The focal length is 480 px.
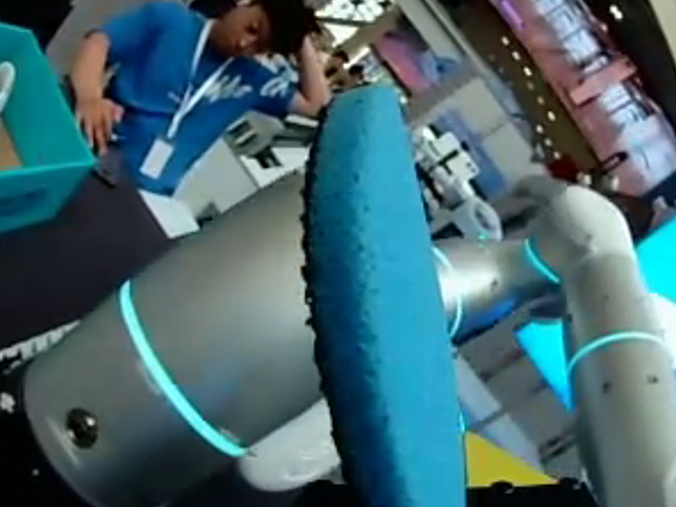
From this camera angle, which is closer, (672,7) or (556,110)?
(672,7)

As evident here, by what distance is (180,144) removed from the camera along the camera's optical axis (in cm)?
136.5

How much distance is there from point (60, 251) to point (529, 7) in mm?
5689

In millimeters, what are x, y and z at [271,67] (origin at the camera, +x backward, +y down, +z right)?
(-1408, -567, -224)

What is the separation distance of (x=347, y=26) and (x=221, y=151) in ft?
12.995

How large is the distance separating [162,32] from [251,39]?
0.883 ft

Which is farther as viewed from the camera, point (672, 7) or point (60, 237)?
point (672, 7)

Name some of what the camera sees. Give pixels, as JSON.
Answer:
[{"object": "insole", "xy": [390, 376]}]

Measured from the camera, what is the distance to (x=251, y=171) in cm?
254.0

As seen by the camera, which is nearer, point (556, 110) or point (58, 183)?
point (58, 183)

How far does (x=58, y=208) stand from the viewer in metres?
0.686

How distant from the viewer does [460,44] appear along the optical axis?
5307 millimetres

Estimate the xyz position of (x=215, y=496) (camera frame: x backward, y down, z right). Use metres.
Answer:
(-0.646, 0.358, -0.202)

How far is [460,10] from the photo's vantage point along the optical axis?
524.1 centimetres

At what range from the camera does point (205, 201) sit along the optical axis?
98.89 inches

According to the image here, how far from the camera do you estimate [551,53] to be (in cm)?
487.7

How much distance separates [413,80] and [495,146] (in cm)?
129.3

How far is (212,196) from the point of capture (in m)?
2.508
